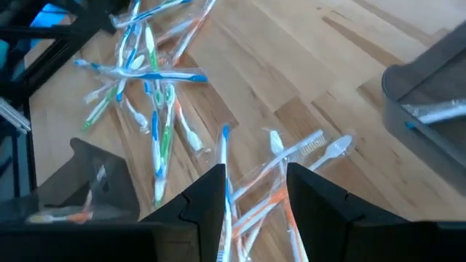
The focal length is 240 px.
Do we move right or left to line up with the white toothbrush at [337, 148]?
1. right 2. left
1
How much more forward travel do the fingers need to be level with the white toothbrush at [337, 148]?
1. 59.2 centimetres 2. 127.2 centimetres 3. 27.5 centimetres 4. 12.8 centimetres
4
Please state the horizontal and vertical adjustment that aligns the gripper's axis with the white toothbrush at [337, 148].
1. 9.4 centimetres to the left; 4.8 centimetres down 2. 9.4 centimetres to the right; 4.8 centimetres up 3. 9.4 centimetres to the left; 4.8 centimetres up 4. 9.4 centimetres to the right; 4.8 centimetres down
4
